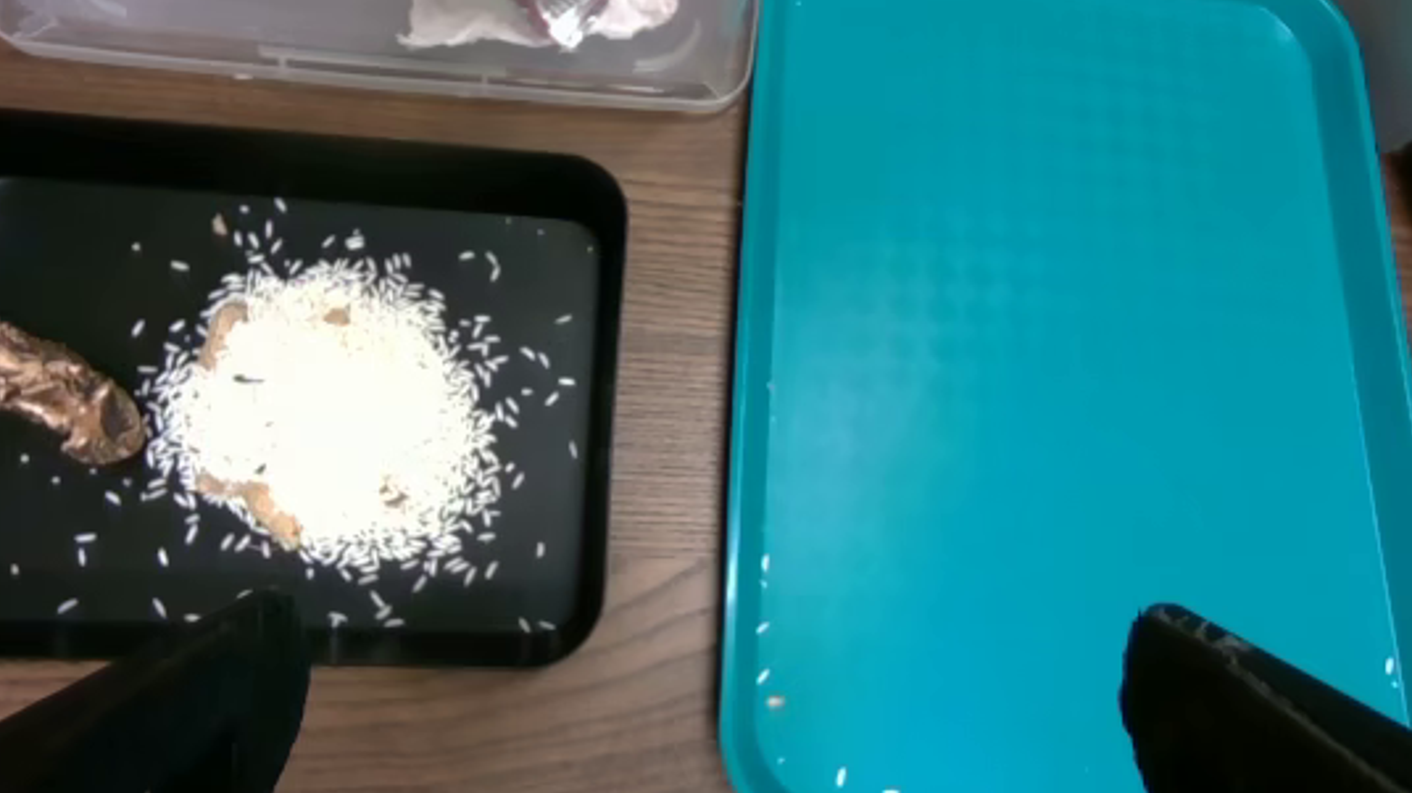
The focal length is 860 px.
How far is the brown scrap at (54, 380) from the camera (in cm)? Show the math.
Physical span ~ 2.8 cm
Edges: (32, 420), (71, 351)
Span in the image = sqrt((71 - 32)**2 + (420 - 351)**2) = 79 px
Depth = focal length * physical span / span in the image = 860 * 2.8 / 79 = 30.5 cm
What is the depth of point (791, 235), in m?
0.37
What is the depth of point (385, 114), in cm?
36.7
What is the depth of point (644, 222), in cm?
36.8
